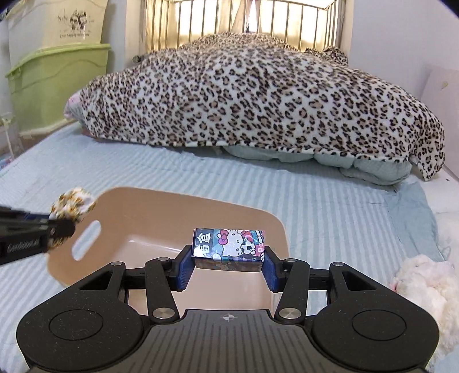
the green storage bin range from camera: 80.0 cm
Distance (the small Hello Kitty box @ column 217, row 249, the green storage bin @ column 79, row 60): 137.4 cm
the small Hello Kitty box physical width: 2.5 cm
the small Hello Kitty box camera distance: 12.4 cm
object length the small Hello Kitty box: 4.2 cm
